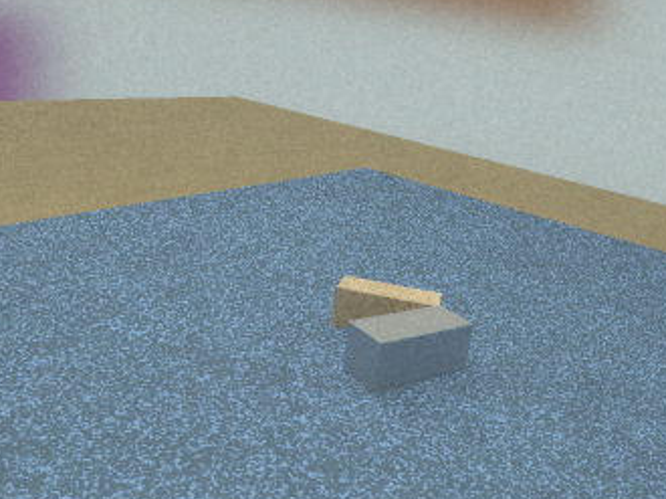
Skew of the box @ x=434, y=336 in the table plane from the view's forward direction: 54°
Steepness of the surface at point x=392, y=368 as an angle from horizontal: 90°
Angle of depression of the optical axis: 18°
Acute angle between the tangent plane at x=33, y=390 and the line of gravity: 90°
